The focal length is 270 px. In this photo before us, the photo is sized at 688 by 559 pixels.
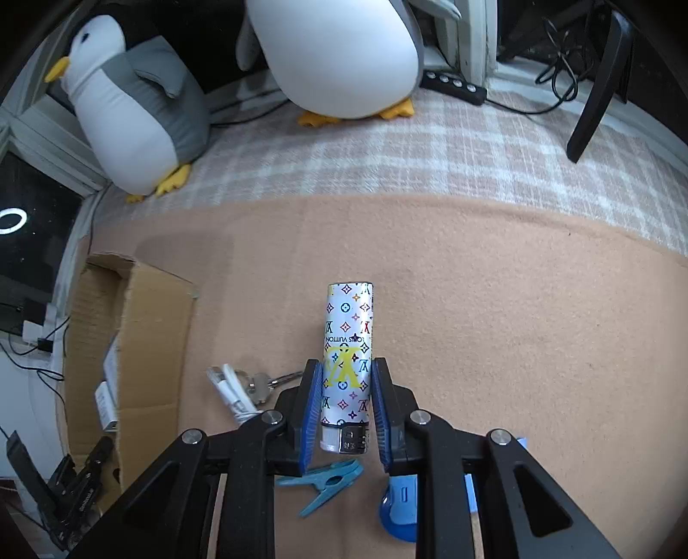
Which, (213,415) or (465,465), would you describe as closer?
(465,465)

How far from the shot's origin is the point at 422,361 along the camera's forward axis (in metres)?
0.139

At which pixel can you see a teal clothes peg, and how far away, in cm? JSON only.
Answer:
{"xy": [323, 482], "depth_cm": 12.4}

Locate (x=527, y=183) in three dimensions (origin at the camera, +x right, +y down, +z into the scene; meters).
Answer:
(0.129, -0.081, 0.143)

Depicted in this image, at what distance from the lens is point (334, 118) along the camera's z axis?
197mm

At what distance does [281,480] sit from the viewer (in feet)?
0.433

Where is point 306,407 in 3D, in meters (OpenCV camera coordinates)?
(-0.013, 0.036, 0.083)

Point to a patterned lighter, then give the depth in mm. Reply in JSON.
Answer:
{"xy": [348, 344], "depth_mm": 115}

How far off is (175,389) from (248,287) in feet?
0.340

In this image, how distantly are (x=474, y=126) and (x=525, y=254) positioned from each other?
0.119 metres

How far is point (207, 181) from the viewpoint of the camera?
235mm

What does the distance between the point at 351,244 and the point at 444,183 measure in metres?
0.078

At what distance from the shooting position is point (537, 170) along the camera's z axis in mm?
143

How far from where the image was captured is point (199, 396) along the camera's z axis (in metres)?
0.173

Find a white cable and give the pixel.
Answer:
(230, 389)

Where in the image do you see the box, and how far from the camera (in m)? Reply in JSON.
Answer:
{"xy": [146, 334], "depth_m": 0.143}

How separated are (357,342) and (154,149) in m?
0.300

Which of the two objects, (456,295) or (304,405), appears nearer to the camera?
(304,405)

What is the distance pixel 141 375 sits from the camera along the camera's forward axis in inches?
5.42

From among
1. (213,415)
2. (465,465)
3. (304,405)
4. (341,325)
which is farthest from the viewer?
(213,415)

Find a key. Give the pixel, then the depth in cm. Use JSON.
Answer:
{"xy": [262, 383], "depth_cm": 15.9}

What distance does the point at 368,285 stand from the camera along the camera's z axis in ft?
0.408
